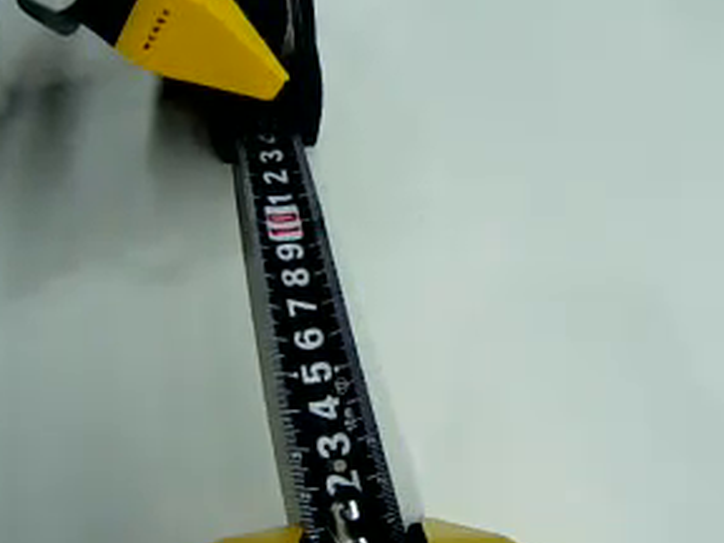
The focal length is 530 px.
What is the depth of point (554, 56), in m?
0.219
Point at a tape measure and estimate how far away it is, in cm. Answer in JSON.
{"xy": [328, 438], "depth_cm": 12.2}
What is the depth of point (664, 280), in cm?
15.9
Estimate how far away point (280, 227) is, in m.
0.158
